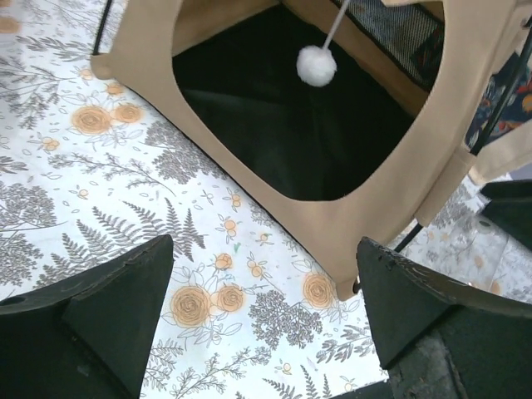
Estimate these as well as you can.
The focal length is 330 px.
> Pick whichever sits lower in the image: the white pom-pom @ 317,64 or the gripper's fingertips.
the gripper's fingertips
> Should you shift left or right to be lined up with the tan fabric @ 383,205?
right
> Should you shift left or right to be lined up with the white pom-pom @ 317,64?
right
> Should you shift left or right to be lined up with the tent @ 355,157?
right
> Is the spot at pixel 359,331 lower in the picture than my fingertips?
yes
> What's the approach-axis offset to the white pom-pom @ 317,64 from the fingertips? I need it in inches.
9.2
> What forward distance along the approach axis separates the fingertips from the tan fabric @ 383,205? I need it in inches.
4.4
